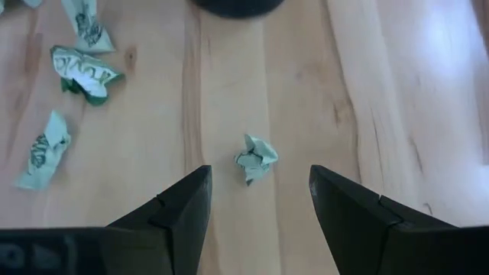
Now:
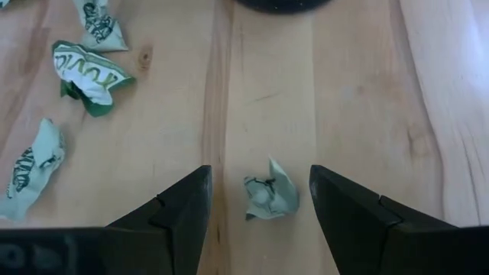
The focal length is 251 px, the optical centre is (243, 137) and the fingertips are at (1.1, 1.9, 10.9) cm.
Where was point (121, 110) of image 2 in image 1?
[115, 100]
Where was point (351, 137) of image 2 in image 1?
[293, 111]
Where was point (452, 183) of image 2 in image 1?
[364, 139]
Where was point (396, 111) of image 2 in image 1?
[324, 89]
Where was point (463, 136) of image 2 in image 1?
[371, 104]
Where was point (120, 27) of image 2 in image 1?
[107, 33]
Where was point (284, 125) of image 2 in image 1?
[245, 105]
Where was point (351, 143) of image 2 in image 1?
[293, 115]
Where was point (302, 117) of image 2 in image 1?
[258, 98]
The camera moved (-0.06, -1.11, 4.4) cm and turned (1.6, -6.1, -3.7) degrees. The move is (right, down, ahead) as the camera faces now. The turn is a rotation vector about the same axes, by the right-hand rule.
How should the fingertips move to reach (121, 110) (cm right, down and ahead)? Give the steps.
Match in image 1: (115, 100)
Lens distortion: small
With the camera's turn undone = (115, 100) rotated by (-1.6, 6.1, 3.7) degrees = (150, 102)
Parallax in x = 150 - 121 = 29 px
Pixels from centre = 150 - 243 = -93 px
Depth = (focal length · move right - pixels from centre · move ahead) / parallax = (251 · (-0.06) - (-93) · 4.4) / 29 = (-15.06 - (-409.2)) / 29 = 394.14 / 29 = 13.6 cm
Right of the camera = (x - centre x) · depth / focal length = (121 - 243) · 13.6 / 251 = -6.6 cm
Down from the camera = (y - centre y) · depth / focal length = (110 - 137) · 13.6 / 251 = -1.5 cm
From the fingertips = (right, down, depth) - fingertips = (-6.6, -1.5, 13.6) - (1.1, 1.9, 10.9) = (-7.7, -3.4, 2.7) cm
Is that point where the fingertips would close? no
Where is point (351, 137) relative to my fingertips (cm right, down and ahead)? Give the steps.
Match in image 1: (293, 111)
Lens distortion: small
With the camera's turn undone = (293, 111) rotated by (-1.6, 6.1, 3.7) degrees = (323, 122)
Parallax in x = 323 - 351 = -28 px
Pixels from centre = 323 - 243 = 80 px
Depth = (focal length · move right - pixels from centre · move ahead) / parallax = (251 · (-0.06) - 80 · 4.4) / (-28) = (-15.06 - 352) / (-28) = -367.06 / (-28) = 13.1 cm
Right of the camera = (x - centre x) · depth / focal length = (351 - 243) · 13.1 / 251 = 5.6 cm
Down from the camera = (y - centre y) · depth / focal length = (137 - 137) · 13.1 / 251 = 0.0 cm
From the fingertips = (right, down, depth) - fingertips = (5.6, 0.0, 13.1) - (1.1, 1.9, 10.9) = (4.5, -1.9, 2.2) cm
Is that point where the fingertips would close? no
